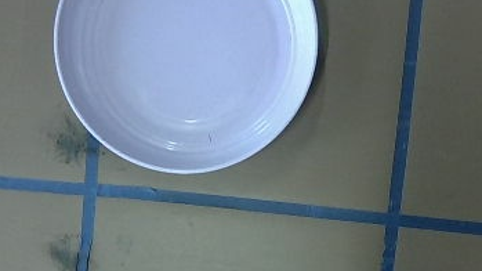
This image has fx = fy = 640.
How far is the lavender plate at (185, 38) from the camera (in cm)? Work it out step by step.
Real size ≈ 20.0 cm
Edges: (53, 39), (318, 39)
Size in the image = 318 − 53 = 265 px
Distance from the camera = focal length × real size ÷ size in the image = 640 × 20.0 ÷ 265 = 48.3 cm
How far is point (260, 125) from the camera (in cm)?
48.9
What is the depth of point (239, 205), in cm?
50.6
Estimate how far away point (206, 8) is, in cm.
49.7
